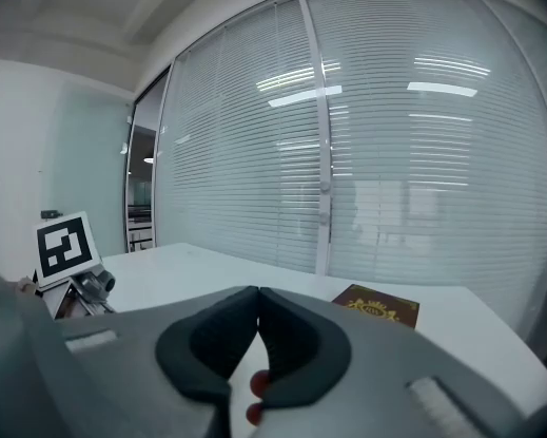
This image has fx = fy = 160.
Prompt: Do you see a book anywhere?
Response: Yes.

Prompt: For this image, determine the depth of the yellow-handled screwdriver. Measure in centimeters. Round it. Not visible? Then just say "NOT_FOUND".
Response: NOT_FOUND

